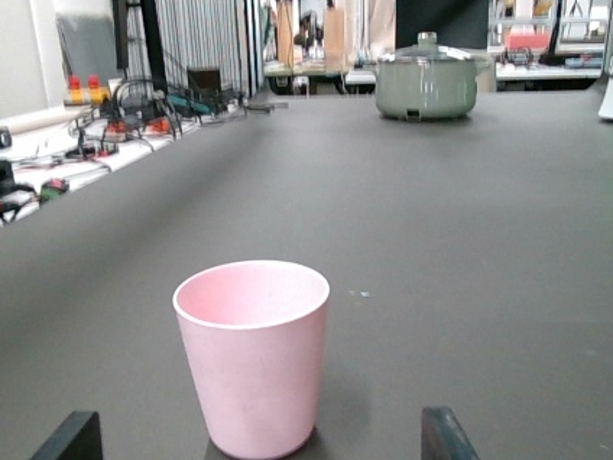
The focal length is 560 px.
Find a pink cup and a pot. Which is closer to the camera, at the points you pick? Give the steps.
Pink cup: at (258, 388), depth ≈ 25.6 cm
Pot: at (428, 80), depth ≈ 127.8 cm
Compare the depths: 25.6 < 127.8
Closer: pink cup
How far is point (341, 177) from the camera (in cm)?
83.8
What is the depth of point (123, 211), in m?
0.714
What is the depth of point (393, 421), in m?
0.305
